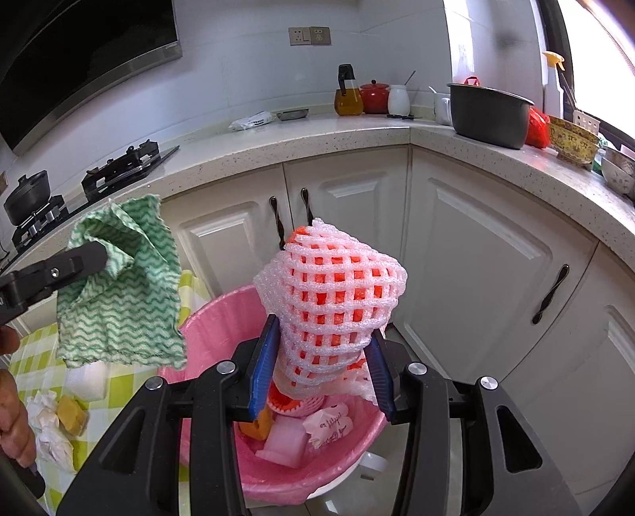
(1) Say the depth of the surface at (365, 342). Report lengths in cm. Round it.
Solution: 10
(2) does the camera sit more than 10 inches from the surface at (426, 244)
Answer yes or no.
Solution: yes
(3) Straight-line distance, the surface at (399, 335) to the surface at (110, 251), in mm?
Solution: 947
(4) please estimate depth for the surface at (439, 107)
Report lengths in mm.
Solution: 471
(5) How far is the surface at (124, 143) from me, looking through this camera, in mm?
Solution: 650
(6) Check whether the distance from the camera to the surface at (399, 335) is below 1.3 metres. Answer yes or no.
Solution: yes
